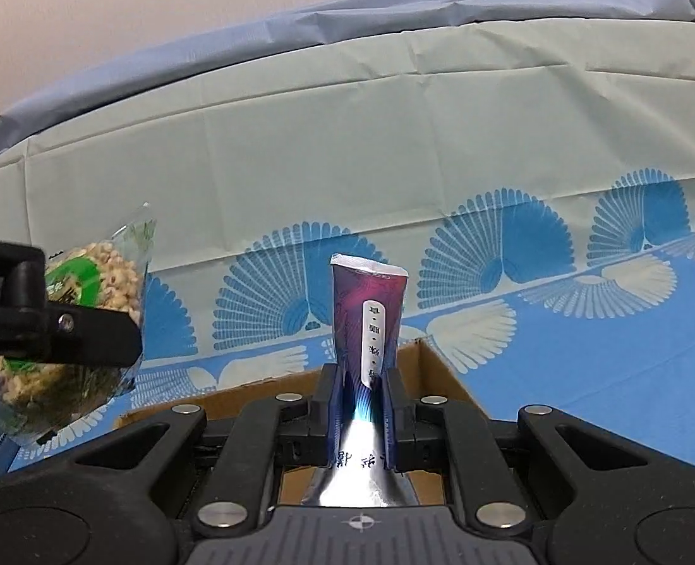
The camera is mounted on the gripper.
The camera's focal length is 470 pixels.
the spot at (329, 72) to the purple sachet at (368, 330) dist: 599 millimetres
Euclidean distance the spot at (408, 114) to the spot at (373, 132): 59 millimetres
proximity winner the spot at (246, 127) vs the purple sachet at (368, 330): the purple sachet at (368, 330)
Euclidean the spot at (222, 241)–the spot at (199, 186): 84 millimetres
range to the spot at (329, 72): 639 millimetres
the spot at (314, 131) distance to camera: 643 millimetres
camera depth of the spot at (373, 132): 651 millimetres
